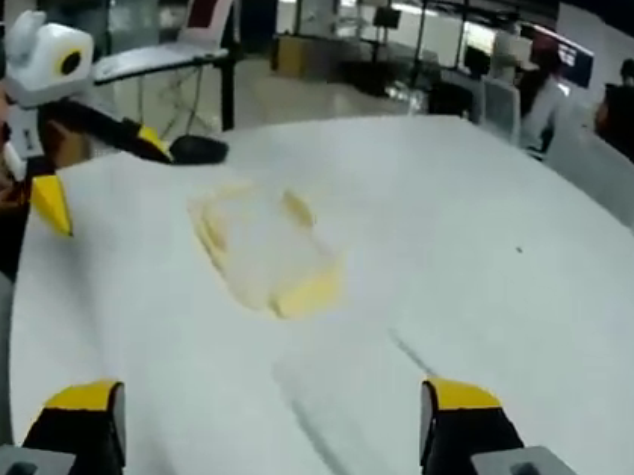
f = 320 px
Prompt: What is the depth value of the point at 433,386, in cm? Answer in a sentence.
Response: The estimated depth of the point at 433,386 from the camera is 10.0 cm.

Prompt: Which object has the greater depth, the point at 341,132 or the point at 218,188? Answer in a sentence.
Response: Between the point at 218,188 and the point at 341,132, the one that lies farther from the camera is the point at 341,132.

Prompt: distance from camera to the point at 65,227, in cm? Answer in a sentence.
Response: The point at 65,227 has a depth from the camera of 17.2 cm.

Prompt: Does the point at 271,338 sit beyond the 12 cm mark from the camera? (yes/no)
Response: Yes.

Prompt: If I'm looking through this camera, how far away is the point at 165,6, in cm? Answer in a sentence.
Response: The camera sees the point at 165,6 at a depth of 380.6 cm.

